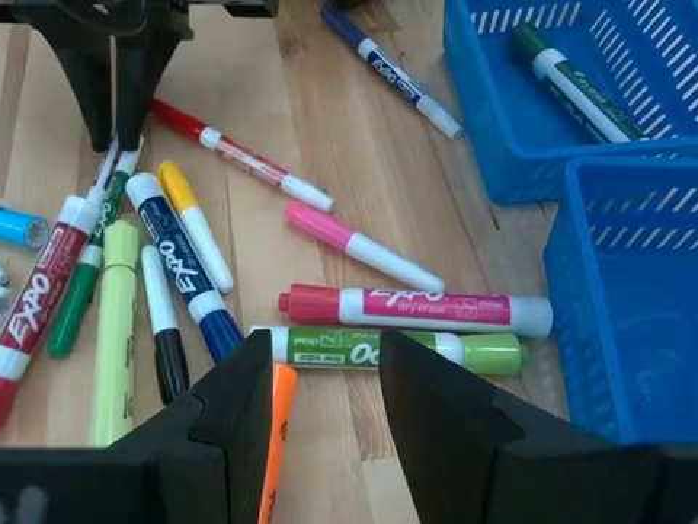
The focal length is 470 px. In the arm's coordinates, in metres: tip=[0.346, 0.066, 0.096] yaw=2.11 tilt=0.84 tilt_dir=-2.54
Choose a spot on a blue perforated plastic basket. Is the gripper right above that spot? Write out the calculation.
Blue perforated plastic basket: at (649, 45)
Where the gripper would land: (322, 425)
Gap right in the image ≈ 0.185 m
Gap up in the image ≈ 0.193 m
Image right, in the arm's axes = (cos(yaw), sin(yaw)) = (cos(2.11), sin(2.11)) = (-0.513, 0.858)
Image up, in the arm's axes = (-sin(yaw), cos(yaw)) = (-0.858, -0.513)
Move = gap right * image right + gap up * image up = 0.185 * (-0.513, 0.858) + 0.193 * (-0.858, -0.513) = (-0.260, 0.060) m
Goal = tip + move = (0.346, 0.066) + (-0.260, 0.060) = (0.086, 0.126) m
Length of the move = sqrt((-0.260)^2 + 0.060^2) = 0.267 m
Lined up (within 0.02 m)? 0.267 >= 0.02, so no
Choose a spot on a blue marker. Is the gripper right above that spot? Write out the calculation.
Blue marker: at (345, 28)
Where the gripper would land: (322, 425)
Gap right in the image ≈ 0.024 m
Gap up in the image ≈ 0.249 m
Image right, in the arm's axes = (cos(yaw), sin(yaw)) = (cos(2.11), sin(2.11)) = (-0.513, 0.858)
Image up, in the arm's axes = (-sin(yaw), cos(yaw)) = (-0.858, -0.513)
Move = gap right * image right + gap up * image up = 0.024 * (-0.513, 0.858) + 0.249 * (-0.858, -0.513) = (-0.226, -0.107) m
Goal = tip + move = (0.346, 0.066) + (-0.226, -0.107) = (0.120, -0.041) m
Length of the move = sqrt((-0.226)^2 + (-0.107)^2) = 0.250 m
Lined up (within 0.02 m)? 0.250 >= 0.02, so no
